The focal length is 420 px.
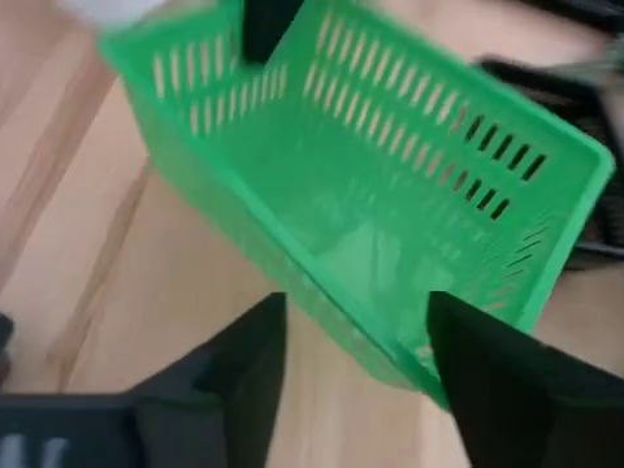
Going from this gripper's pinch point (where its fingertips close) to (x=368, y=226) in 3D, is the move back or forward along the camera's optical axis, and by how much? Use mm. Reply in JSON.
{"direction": "forward", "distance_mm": 109}

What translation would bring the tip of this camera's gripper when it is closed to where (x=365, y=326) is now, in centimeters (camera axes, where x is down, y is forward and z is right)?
(0.5, 0.2, 0.3)

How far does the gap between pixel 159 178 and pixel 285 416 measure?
0.157 meters

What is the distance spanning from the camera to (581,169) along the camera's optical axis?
165 millimetres

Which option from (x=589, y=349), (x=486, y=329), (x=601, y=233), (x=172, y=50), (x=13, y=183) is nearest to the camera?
(x=486, y=329)

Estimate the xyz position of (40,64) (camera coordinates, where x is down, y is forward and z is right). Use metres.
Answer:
(-0.112, 0.280, -0.179)

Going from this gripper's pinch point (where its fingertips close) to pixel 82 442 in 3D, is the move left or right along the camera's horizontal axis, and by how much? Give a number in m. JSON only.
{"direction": "left", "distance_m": 0.031}

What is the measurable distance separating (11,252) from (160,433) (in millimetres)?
231

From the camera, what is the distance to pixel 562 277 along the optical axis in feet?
0.976

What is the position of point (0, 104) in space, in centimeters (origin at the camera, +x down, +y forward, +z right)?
(-7.9, 25.9, -19.1)

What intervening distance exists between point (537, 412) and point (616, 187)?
30.5 centimetres

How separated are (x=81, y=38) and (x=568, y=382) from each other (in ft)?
1.145

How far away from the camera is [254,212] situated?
121mm

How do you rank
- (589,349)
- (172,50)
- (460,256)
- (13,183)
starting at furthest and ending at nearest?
(589,349)
(13,183)
(460,256)
(172,50)

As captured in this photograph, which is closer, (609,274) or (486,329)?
(486,329)

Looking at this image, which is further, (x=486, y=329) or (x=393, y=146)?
(x=393, y=146)

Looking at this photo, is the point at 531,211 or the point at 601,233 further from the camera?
the point at 601,233

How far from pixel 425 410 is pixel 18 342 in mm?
210

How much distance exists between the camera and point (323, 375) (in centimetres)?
22.7

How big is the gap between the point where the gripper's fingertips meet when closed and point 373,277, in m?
0.099

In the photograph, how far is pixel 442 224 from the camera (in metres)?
0.213

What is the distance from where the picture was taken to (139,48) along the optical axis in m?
0.159

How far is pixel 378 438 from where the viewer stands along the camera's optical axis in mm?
218

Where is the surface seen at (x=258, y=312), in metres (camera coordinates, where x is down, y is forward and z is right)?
(0.017, 0.091, -0.012)

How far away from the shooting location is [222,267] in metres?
0.243

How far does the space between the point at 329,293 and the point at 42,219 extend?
19.4 centimetres

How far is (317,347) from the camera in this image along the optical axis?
233 mm
